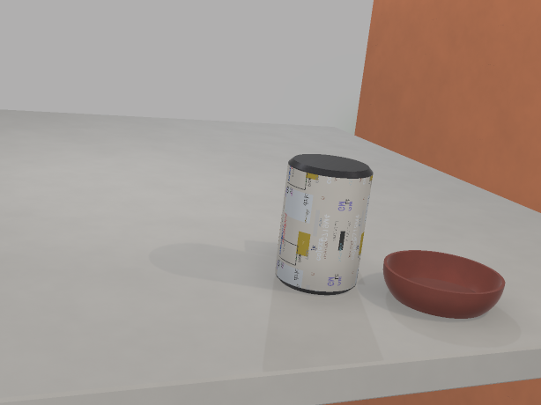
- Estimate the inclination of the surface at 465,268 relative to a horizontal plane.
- Around 80 degrees
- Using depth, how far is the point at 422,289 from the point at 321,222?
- Around 100 mm
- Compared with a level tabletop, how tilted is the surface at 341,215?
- Around 90 degrees
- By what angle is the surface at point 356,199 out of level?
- Around 90 degrees
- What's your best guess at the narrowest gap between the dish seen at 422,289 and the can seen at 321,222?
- Around 21 mm
